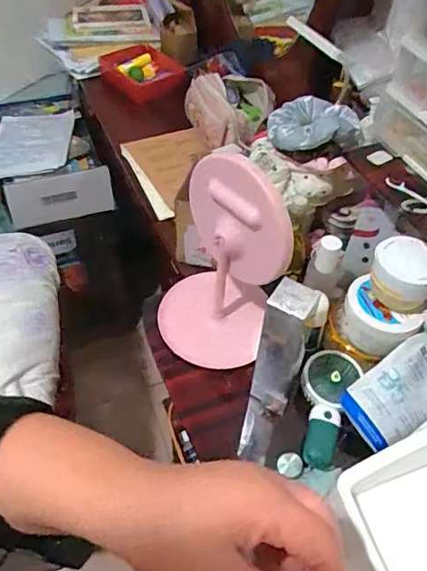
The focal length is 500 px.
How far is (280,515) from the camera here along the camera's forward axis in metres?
0.251

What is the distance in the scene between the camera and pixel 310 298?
518 mm

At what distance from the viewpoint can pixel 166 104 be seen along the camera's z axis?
4.381 ft

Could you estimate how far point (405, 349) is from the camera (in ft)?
2.041

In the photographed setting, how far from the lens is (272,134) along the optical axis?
680 mm

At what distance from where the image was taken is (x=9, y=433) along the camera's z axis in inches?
11.26

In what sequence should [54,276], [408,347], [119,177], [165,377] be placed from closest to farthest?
[408,347] → [165,377] → [54,276] → [119,177]

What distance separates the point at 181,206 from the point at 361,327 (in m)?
0.307

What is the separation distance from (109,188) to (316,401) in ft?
2.391

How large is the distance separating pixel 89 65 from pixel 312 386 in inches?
38.27

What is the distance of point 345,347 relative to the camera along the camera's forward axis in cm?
69.2

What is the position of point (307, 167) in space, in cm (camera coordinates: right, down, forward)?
(13.0, -16.4, 68.9)

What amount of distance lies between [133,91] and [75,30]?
23.5cm

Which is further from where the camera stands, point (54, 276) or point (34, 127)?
point (34, 127)

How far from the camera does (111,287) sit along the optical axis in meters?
1.368

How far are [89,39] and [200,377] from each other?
98.2 cm

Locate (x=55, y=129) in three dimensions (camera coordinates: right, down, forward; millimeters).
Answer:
(-418, -410, 1290)

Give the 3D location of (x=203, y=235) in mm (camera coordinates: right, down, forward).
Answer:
(-15, -77, 768)

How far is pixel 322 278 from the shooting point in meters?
0.681

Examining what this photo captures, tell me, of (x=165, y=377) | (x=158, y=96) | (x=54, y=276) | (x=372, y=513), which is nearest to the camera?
(x=372, y=513)

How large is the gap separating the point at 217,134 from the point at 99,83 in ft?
1.522

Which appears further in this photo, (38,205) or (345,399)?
(38,205)

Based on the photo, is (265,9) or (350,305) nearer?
(350,305)
